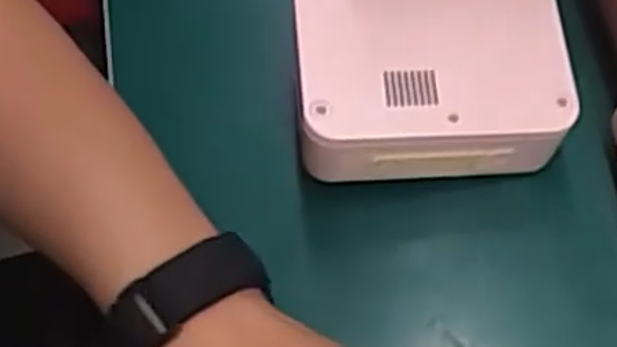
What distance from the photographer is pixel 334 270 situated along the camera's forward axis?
44.7 centimetres

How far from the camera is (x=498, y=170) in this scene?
17.31 inches

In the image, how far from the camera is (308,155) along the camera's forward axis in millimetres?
426

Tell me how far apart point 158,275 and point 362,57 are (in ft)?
0.491

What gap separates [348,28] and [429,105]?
0.059 m

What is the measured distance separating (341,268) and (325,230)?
0.069ft

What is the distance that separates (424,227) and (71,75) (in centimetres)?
18.4

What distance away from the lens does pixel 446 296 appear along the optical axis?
1.456ft

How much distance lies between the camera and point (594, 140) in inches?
17.65

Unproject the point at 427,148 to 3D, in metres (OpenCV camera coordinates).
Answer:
(0.054, -0.011, 0.414)

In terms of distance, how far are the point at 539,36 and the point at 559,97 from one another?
0.033m

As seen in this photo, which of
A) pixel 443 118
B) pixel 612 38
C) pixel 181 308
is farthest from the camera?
pixel 612 38

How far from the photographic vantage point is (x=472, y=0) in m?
0.445

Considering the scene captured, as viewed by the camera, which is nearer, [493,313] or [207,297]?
[207,297]

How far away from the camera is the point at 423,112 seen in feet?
1.345

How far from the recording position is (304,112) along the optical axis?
0.413 m

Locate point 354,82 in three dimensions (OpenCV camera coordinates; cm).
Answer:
(2.1, -4.2, 41.6)

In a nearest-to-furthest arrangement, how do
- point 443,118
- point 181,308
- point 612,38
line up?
point 181,308 → point 443,118 → point 612,38

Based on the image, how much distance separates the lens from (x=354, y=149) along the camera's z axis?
40.9cm

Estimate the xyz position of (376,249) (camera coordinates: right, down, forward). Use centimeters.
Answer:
(3.4, 3.8, 44.8)

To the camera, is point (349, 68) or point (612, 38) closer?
point (349, 68)

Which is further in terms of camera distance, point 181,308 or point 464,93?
point 464,93

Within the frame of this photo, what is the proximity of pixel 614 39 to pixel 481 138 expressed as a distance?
0.358ft
